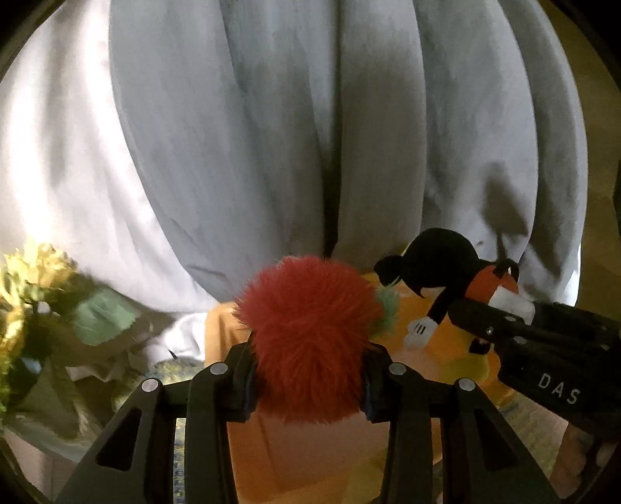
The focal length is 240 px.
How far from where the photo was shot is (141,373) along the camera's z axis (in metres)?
0.243

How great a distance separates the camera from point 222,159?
0.173 metres

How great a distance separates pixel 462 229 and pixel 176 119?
387 millimetres

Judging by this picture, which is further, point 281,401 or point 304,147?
point 304,147

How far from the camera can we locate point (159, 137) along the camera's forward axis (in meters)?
0.154

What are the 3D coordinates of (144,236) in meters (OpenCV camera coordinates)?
(-0.205, -0.034, 0.247)

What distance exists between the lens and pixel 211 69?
0.128 meters

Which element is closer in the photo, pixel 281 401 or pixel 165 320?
pixel 281 401

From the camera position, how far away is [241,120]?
0.542ft

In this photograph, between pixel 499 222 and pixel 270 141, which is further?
pixel 499 222

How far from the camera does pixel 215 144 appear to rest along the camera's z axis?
6.43 inches

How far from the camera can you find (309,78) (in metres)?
0.189

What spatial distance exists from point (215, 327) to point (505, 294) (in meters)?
0.210

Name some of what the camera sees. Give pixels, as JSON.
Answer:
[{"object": "white curtain", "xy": [58, 175]}, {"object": "green fringe", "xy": [387, 311]}, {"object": "orange bin", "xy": [311, 458]}, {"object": "mouse plush", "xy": [446, 271]}]

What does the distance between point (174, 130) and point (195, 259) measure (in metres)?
0.173

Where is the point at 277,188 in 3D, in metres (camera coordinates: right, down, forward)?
(-0.028, -0.071, 0.217)

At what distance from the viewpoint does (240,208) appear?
20.4 centimetres

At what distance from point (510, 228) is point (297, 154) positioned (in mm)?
340
